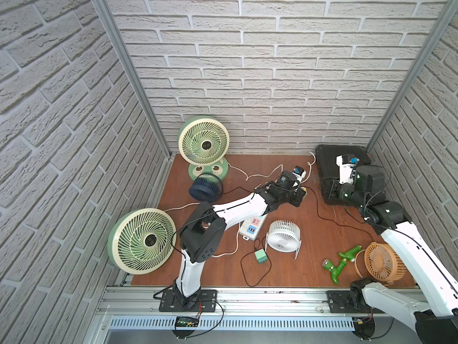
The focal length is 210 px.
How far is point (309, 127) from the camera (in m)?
1.126
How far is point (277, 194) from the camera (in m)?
0.696
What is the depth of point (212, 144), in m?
0.950
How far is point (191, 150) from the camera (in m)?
0.922
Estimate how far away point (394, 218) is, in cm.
49.1
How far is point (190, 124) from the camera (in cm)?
87.2
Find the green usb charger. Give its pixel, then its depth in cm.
(261, 253), 85.0 cm
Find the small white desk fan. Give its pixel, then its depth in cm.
(284, 235), 78.7 cm
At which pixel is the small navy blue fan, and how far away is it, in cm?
(201, 190), 92.0 cm
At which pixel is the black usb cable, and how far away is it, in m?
(254, 251), 0.849 m
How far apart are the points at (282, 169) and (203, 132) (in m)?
0.391
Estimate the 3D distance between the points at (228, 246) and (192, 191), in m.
0.301
